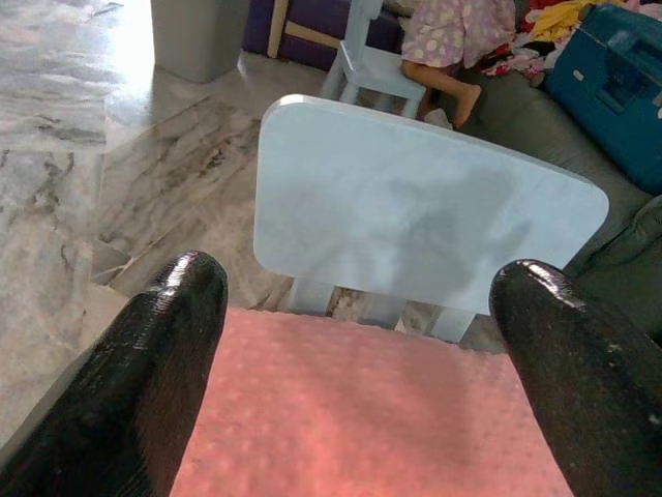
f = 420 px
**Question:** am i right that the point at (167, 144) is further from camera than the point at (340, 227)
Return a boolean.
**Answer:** True

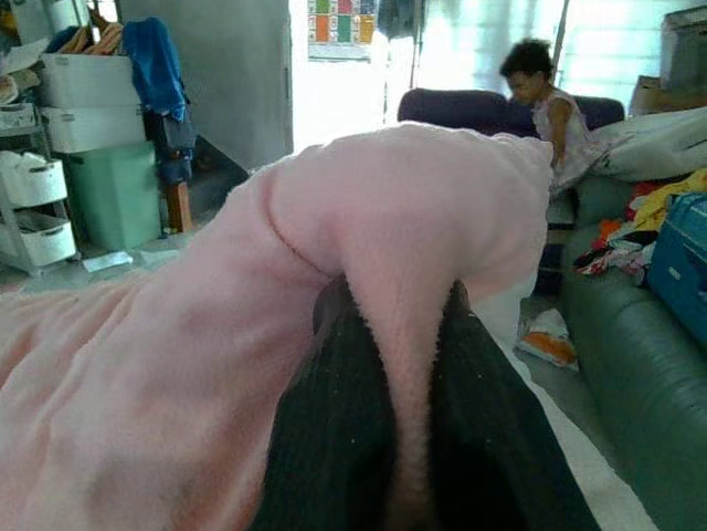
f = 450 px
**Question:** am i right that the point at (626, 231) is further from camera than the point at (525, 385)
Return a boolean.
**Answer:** True

